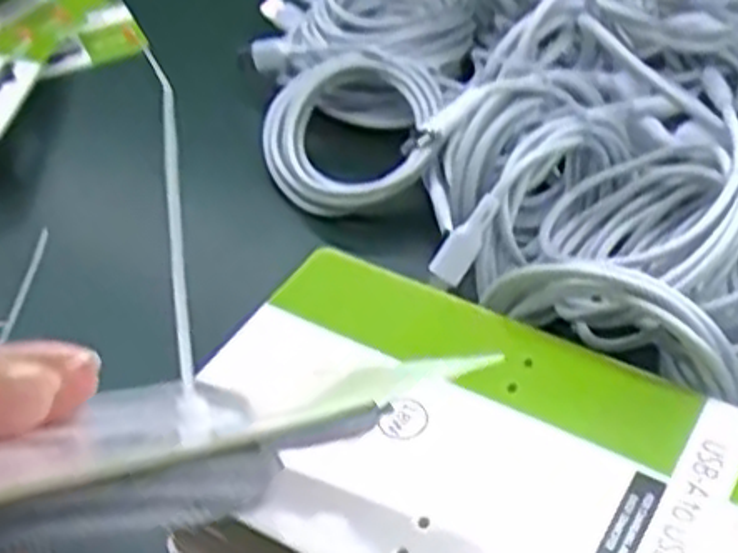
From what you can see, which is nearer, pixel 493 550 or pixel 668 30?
pixel 493 550

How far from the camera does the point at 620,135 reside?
358 mm

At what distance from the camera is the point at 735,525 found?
0.817 feet

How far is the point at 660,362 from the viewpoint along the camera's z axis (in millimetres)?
332

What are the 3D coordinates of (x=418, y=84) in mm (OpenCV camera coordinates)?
(22, -83, 423)

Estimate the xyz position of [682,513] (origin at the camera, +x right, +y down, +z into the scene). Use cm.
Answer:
(8.1, 6.1, 25.0)

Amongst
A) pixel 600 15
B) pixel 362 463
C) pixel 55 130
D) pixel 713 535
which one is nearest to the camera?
pixel 713 535

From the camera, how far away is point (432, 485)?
26.3 centimetres

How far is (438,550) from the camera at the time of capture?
0.250 metres

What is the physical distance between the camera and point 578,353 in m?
0.297

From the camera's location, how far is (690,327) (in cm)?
27.7

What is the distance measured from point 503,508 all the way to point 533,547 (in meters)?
0.013

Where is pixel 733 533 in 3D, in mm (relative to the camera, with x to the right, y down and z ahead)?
(93, 66, 247)

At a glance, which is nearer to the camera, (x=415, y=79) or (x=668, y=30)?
(x=668, y=30)

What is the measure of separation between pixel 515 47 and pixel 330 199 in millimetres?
111

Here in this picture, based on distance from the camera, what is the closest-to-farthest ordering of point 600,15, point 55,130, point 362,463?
1. point 362,463
2. point 600,15
3. point 55,130

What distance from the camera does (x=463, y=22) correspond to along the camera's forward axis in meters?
0.450

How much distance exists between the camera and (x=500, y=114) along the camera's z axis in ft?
1.071

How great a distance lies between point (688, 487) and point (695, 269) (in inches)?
2.82

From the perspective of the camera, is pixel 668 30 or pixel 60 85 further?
pixel 60 85

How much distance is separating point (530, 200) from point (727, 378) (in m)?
0.132

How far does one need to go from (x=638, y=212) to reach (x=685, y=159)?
0.025 m

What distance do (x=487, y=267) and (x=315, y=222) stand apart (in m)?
0.119
